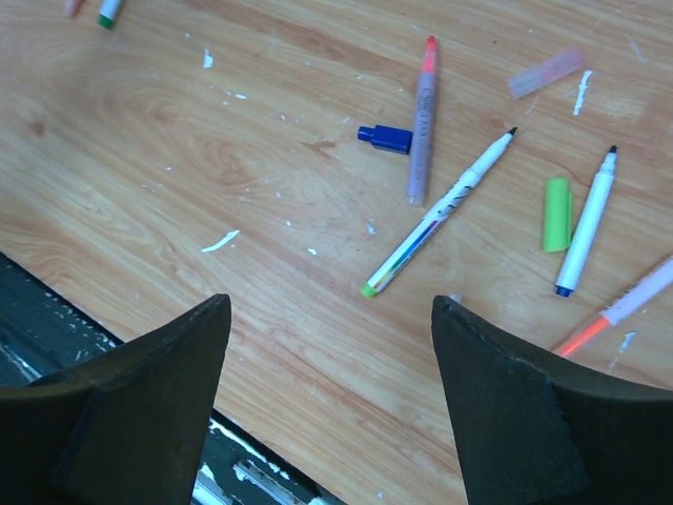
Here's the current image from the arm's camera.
Operator: Suppose the camera faces due south. Is the uncapped blue-ended pen near x=587, y=227 on the east or west side of the uncapped green-ended pen near x=441, y=211?
(A) west
(B) east
Robot: A
Operator: To centre the uncapped blue-ended pen near x=587, y=227 in the next shot, should the wrist yaw left or right?
(A) right
(B) left
Robot: A
Operator: Viewed from the camera, which direction does the green cap near x=557, y=213 move if it trades places with the blue cap near x=386, y=138: left or right?
(A) left
(B) right
Robot: A
Operator: If we cropped this photo down to only its left half, would the orange-ended pen near x=621, y=316 still be in it?
(A) no
(B) yes
Robot: A
Operator: Where, left or right, would the orange-ended pen near x=621, y=316 be in a top-bottom flipped copy of the picture?
(A) right
(B) left
Robot: A
Operator: If the uncapped green-ended pen near x=441, y=211 is the target, which direction of camera turn would correct the aim, right or left?
(A) left
(B) right
Robot: B
